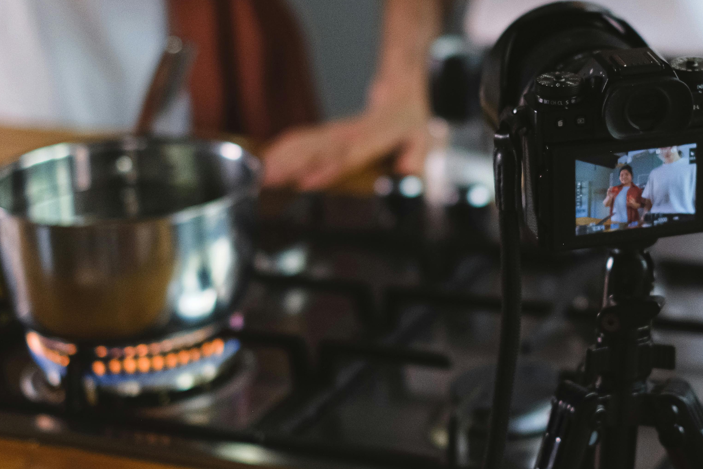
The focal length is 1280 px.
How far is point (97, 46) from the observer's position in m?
1.64

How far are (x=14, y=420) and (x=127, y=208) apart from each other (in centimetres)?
19

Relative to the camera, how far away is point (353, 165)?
4.31 feet

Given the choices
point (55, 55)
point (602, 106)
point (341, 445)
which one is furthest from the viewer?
point (55, 55)

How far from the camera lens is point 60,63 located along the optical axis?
64.3 inches

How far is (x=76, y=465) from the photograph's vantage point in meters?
0.78

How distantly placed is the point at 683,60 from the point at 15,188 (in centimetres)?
53

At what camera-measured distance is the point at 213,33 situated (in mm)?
1647

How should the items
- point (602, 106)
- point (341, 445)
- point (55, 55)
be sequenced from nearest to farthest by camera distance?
point (602, 106) < point (341, 445) < point (55, 55)

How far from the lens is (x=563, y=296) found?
0.94m

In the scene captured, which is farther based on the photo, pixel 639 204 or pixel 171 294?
pixel 171 294

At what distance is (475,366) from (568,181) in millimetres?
392

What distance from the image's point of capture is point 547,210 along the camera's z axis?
490 millimetres

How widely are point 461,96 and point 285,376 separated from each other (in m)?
0.36

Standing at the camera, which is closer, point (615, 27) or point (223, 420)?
point (615, 27)

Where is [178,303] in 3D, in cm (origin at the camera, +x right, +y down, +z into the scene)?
(-11, 4, 81)

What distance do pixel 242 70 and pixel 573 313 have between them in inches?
33.7

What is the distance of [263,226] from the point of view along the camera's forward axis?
3.78 ft

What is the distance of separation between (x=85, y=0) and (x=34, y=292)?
88cm

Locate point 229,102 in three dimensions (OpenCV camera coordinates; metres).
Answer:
(-0.16, -0.18, 1.72)

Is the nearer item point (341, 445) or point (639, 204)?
point (639, 204)

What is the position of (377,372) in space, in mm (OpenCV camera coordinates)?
(18, 93, 875)

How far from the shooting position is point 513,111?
1.63ft
